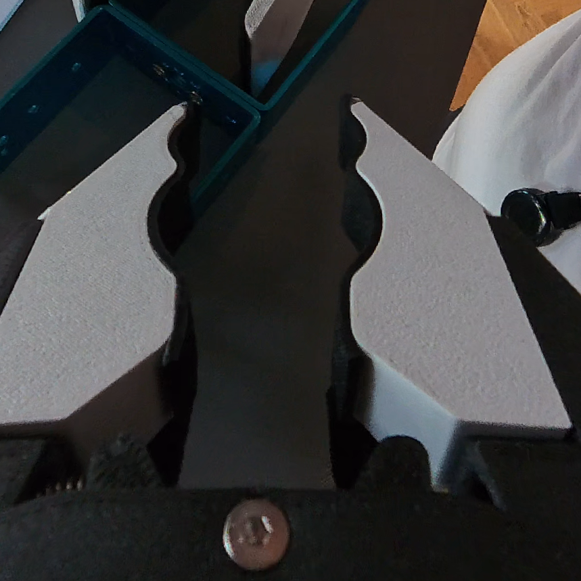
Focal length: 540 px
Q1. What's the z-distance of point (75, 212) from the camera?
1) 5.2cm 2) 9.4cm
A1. 2

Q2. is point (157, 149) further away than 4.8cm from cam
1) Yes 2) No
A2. 1

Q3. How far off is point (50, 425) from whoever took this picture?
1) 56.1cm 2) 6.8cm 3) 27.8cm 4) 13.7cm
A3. 2

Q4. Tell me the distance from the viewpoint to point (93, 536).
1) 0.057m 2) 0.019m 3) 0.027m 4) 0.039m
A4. 1

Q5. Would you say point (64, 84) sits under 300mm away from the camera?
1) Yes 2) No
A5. 1

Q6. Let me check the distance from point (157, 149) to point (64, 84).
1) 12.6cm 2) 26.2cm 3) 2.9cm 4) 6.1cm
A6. 4

